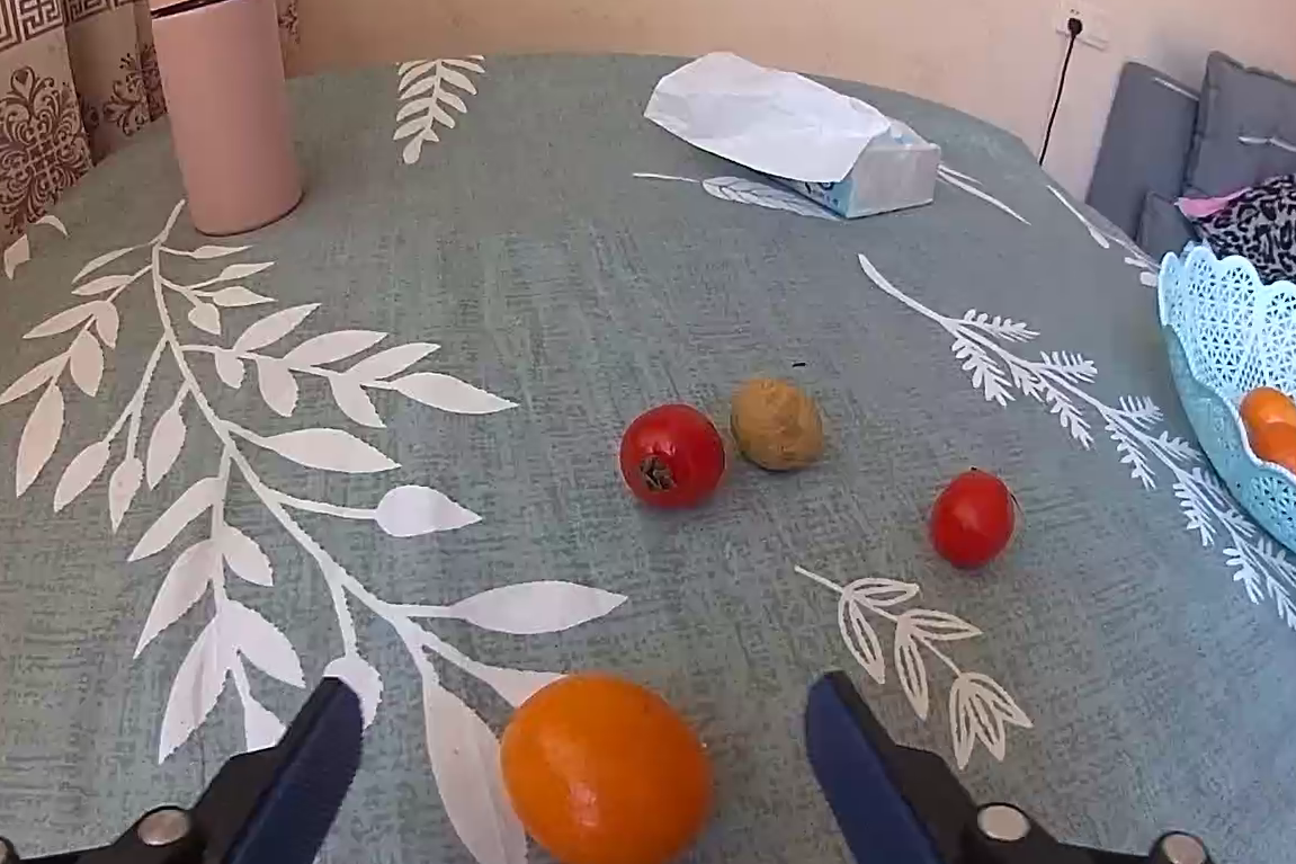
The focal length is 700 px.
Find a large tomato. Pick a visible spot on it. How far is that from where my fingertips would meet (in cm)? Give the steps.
Where the fingertips would meet: pixel (581, 680), depth ~ 13.1 cm
Large tomato: pixel (675, 454), depth ~ 18.1 cm
Ahead = object depth - fingertip depth = 18.1 - 13.1 = 5.0 cm
Right of the fingertips ~ 2.4 cm
Down from the fingertips ~ -4.7 cm
Total distance = sqrt(ahead**2 + right**2 + down**2) = sqrt(5.0**2 + 2.4**2 + (-4.7)**2) = 7.3 cm
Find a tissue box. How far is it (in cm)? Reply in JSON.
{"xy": [893, 175], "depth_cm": 32.9}
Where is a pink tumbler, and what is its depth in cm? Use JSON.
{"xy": [211, 1], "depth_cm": 22.3}
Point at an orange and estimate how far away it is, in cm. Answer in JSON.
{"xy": [605, 775], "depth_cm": 11.2}
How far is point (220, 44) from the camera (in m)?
0.241
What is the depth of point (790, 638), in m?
0.167
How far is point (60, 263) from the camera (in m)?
0.280
